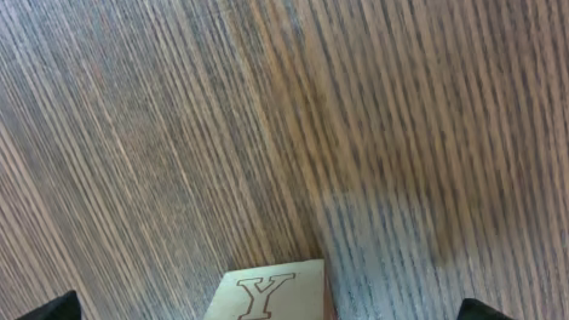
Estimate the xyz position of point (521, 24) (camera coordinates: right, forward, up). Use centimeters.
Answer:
(5.4, 9.2, 3.1)

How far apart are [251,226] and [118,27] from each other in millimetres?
64

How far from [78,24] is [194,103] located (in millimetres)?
36

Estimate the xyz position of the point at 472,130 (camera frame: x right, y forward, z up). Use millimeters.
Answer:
(47, 99, 7)

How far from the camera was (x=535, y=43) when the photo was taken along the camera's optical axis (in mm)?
93

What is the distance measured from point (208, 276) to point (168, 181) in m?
0.032

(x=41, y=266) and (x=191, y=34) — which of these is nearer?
(x=191, y=34)

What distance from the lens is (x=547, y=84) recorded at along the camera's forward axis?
9.5 centimetres

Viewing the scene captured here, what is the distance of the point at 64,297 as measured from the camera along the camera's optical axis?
0.087 m

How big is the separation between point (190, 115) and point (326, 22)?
0.042 metres

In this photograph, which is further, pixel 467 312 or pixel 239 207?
pixel 239 207

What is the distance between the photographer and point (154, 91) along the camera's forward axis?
0.341 ft

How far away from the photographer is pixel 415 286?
112 millimetres

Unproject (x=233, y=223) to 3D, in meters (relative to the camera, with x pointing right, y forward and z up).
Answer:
(-0.015, 0.112, -0.018)

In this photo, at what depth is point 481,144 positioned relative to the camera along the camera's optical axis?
100 mm

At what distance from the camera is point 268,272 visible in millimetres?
110

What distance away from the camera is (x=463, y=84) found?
97 millimetres

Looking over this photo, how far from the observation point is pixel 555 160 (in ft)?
0.327

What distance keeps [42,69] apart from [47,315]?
0.215 ft
